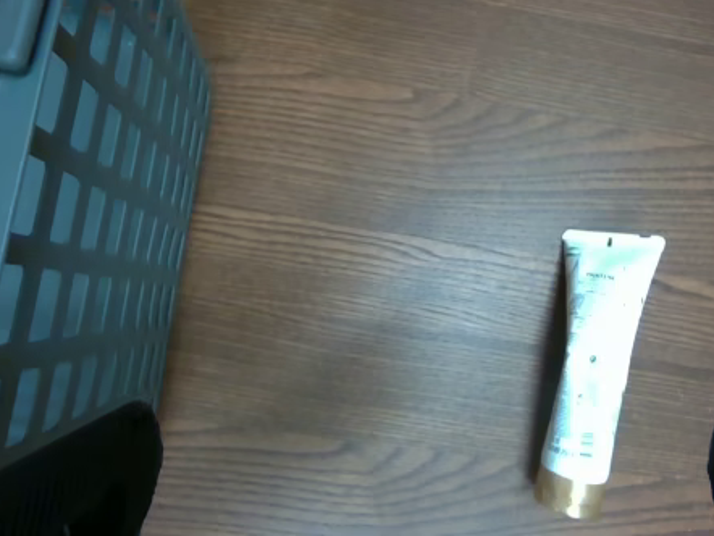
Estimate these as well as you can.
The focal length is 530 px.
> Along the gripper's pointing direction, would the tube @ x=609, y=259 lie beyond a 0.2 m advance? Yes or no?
yes
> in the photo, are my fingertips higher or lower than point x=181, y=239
In the photo, the fingertips appear lower than point x=181, y=239.
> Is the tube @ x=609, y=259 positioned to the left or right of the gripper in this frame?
Looks like right.
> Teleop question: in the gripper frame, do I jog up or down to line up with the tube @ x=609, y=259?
Move down.
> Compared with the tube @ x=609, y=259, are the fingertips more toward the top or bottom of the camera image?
The fingertips are closer to the bottom edge than the tube @ x=609, y=259.
